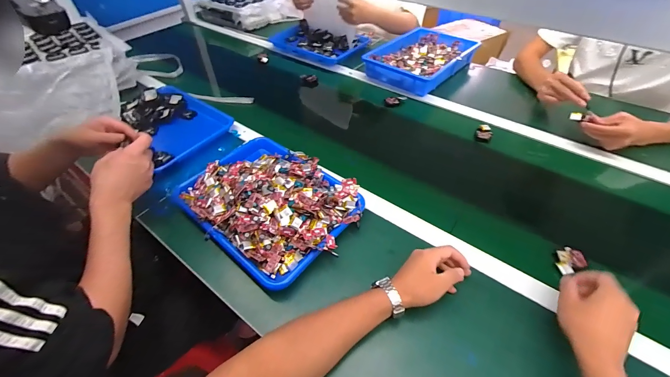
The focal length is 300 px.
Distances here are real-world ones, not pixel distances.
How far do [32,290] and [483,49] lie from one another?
2606 millimetres

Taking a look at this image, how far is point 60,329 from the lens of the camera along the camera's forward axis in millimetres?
363

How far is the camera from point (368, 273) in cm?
51.9

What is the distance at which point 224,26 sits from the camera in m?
1.233

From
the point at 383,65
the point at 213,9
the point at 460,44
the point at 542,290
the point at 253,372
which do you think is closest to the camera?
the point at 253,372

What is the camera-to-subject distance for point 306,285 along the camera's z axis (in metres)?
0.510

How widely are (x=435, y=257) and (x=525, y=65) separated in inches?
32.08

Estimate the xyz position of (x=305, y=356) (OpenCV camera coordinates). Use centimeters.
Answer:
(-3.7, 21.1, 37.4)

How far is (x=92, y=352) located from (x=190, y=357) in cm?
35.3

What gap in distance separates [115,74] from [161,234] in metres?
0.529

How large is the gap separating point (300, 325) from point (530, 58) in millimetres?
1017

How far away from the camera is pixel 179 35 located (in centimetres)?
134.1

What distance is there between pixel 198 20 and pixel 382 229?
1.283 meters

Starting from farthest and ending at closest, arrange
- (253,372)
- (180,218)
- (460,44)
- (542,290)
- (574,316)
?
(460,44), (180,218), (542,290), (574,316), (253,372)

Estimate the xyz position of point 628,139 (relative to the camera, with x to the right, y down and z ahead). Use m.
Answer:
(0.644, -0.108, 0.655)

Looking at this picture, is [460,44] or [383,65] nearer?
[383,65]

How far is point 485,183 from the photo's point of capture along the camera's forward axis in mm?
1280

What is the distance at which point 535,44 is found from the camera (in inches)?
36.01

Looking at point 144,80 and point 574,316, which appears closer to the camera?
point 574,316

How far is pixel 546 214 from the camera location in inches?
43.86

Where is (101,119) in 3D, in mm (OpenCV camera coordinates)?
(-424, -126, 541)

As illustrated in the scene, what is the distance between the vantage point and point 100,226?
0.456 meters

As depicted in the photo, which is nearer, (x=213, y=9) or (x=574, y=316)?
(x=574, y=316)
